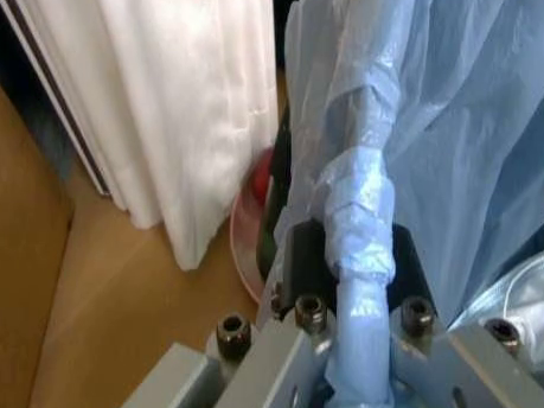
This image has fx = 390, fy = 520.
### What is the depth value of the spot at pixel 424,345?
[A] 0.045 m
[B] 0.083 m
[B] 0.083 m

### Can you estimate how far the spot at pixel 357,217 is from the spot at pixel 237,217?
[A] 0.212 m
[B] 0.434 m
[B] 0.434 m

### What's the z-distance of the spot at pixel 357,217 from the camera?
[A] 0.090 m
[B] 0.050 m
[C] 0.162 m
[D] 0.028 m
[A] 0.090 m

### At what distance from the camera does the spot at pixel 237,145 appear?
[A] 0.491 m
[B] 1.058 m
[A] 0.491 m

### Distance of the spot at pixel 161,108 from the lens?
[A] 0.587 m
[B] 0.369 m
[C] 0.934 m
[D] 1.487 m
[B] 0.369 m

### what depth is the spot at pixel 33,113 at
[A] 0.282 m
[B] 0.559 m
[B] 0.559 m

